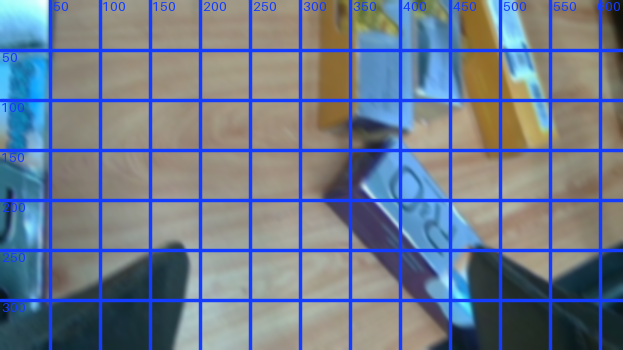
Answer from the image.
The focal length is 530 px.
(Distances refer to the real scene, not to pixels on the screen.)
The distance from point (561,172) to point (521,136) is 121 mm.
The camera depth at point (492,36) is 406 mm.
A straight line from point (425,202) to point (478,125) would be 139 mm long.
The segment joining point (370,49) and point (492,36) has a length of 132 mm.
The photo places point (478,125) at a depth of 439 mm.
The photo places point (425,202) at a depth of 333 mm.
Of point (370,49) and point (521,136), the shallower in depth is point (370,49).
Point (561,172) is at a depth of 499 mm.
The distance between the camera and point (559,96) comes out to 520 mm.
